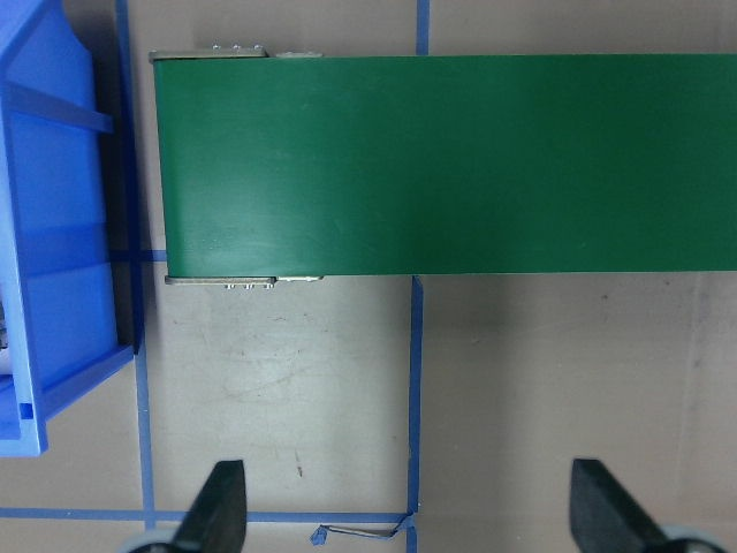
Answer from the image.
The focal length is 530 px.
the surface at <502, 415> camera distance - 47.5 cm
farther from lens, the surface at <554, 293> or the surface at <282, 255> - The surface at <554, 293>
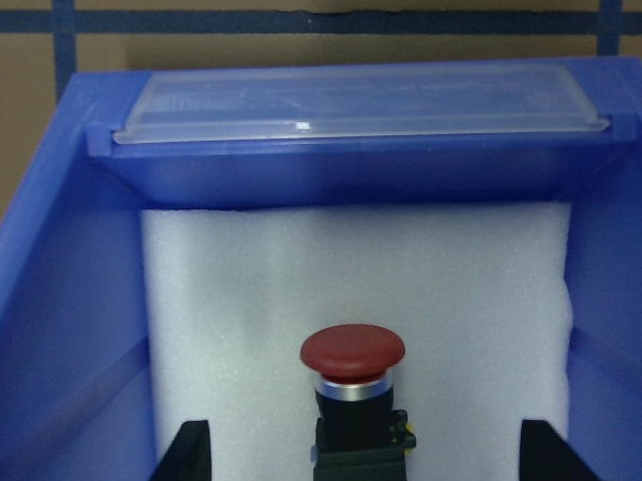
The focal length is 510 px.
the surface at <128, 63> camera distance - 21.1 cm
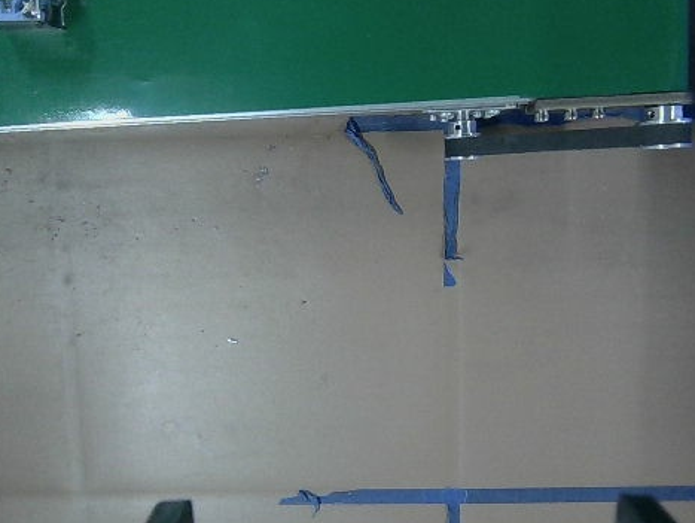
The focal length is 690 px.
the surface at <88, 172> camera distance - 43.6 cm
